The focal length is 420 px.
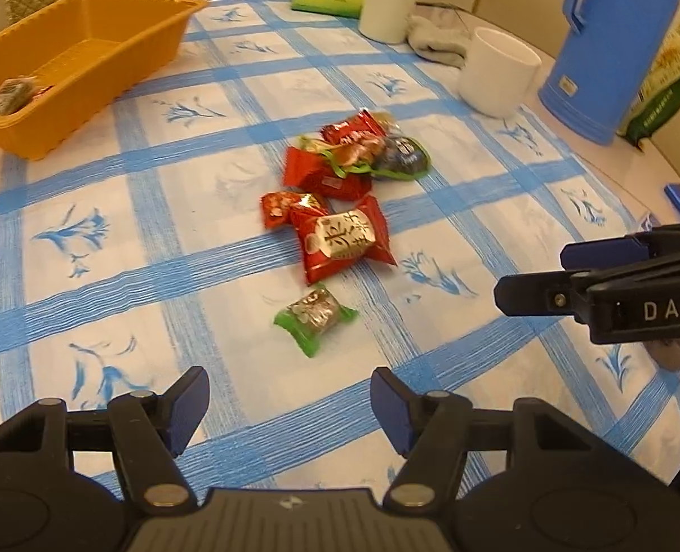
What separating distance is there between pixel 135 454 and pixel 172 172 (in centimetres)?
26.9

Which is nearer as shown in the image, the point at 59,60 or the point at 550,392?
the point at 550,392

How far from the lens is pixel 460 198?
339 millimetres

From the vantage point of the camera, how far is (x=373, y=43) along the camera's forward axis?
50.1 centimetres

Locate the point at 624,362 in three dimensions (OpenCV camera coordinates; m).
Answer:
(0.231, 0.068, 0.276)

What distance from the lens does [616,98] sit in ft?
1.42

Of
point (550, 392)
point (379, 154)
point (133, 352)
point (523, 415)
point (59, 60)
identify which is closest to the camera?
point (523, 415)

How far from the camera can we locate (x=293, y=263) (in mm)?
269

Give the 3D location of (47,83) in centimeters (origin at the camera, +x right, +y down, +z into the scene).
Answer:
(-31.5, -21.5, 34.3)

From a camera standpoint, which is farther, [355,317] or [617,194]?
[617,194]

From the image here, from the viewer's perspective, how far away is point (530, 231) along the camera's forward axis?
336 millimetres

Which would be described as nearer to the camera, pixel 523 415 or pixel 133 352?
pixel 523 415

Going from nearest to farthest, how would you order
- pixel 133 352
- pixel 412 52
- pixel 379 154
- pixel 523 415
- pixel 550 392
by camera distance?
pixel 523 415, pixel 133 352, pixel 550 392, pixel 379 154, pixel 412 52

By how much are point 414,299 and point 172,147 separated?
22.2 centimetres

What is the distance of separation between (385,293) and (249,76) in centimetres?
28.0

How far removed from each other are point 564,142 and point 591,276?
397mm

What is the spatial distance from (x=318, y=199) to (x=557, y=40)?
1.19m

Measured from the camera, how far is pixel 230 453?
194 mm

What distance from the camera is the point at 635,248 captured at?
19.4cm

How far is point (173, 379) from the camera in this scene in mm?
209

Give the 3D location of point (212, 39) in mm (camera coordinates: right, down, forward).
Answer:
(-150, -291, 440)

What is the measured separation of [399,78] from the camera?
1.476ft

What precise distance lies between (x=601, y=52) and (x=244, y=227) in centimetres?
49.0
